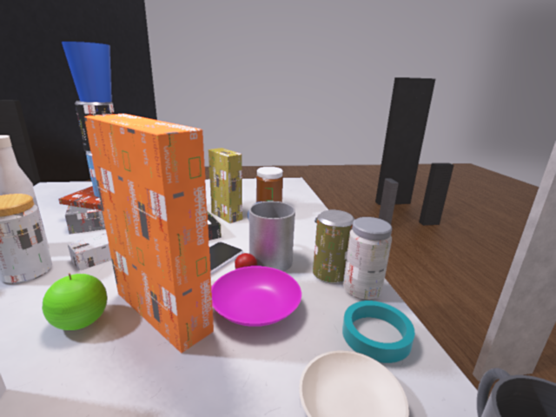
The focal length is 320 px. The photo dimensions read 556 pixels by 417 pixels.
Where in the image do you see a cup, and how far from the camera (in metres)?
(90, 70), 0.659 metres

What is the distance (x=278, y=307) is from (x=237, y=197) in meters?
0.354

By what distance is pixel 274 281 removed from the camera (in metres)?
0.558

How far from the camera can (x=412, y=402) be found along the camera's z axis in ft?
1.219

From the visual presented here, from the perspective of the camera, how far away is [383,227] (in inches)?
20.15

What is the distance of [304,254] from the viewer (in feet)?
2.230

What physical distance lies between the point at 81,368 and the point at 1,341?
13.6 centimetres

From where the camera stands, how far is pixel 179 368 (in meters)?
0.404

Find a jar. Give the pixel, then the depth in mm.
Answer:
(269,184), 829 mm

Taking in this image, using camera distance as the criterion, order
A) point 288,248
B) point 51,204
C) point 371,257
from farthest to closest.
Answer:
1. point 51,204
2. point 288,248
3. point 371,257

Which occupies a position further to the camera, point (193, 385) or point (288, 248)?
point (288, 248)

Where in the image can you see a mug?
[272,234]

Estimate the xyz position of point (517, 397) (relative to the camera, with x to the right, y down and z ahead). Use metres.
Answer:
(0.212, 0.167, 0.283)

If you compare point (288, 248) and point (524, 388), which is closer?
point (524, 388)

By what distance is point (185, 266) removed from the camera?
39.0 cm

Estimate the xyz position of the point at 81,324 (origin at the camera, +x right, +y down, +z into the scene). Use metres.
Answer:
(-0.270, 0.159, 0.439)

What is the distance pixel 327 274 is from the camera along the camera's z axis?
1.880 ft

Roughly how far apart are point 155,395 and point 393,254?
245.6cm

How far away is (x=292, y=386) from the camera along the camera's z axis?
38.7cm

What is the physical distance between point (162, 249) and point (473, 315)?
2118 mm
